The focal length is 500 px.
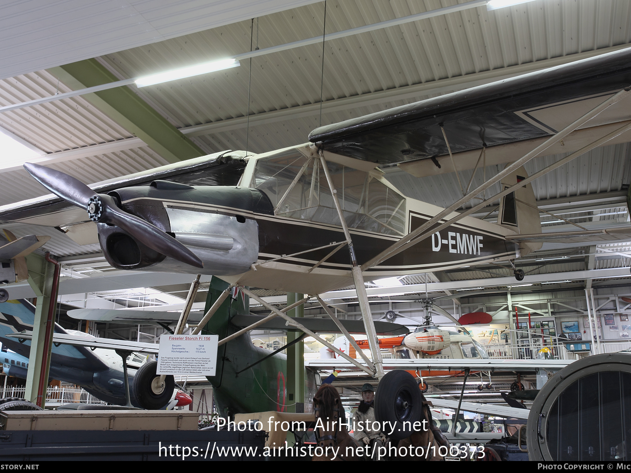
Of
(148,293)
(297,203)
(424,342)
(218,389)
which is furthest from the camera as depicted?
(148,293)

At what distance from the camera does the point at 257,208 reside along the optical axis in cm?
540

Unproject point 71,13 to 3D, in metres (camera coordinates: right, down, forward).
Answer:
(-2.46, -2.25, 5.02)

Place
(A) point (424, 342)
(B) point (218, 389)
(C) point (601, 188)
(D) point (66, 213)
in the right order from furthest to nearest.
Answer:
(A) point (424, 342) → (C) point (601, 188) → (B) point (218, 389) → (D) point (66, 213)

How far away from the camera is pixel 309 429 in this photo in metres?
6.36

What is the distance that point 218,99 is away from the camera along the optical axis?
29.8 feet

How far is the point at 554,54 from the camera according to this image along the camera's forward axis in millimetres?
7699

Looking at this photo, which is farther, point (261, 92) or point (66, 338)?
point (66, 338)

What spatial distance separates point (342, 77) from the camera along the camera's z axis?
8432 mm

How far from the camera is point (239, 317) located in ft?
31.4

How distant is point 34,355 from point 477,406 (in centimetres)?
1123

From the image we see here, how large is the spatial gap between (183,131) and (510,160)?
6.30m

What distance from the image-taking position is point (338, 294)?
856 inches

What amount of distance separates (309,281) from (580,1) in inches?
211

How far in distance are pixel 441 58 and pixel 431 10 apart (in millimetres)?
1401

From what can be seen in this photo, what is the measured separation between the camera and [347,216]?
6191 millimetres

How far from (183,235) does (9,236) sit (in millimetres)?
5051

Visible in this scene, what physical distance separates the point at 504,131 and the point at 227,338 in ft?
13.9

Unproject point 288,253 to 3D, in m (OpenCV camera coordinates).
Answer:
(-0.31, 0.19, 5.58)

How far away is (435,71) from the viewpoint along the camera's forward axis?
8147 mm

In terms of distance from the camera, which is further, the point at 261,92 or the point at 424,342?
the point at 424,342

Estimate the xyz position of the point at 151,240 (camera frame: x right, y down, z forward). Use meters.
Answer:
(-1.36, 0.03, 4.11)

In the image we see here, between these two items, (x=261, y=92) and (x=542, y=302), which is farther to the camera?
(x=542, y=302)
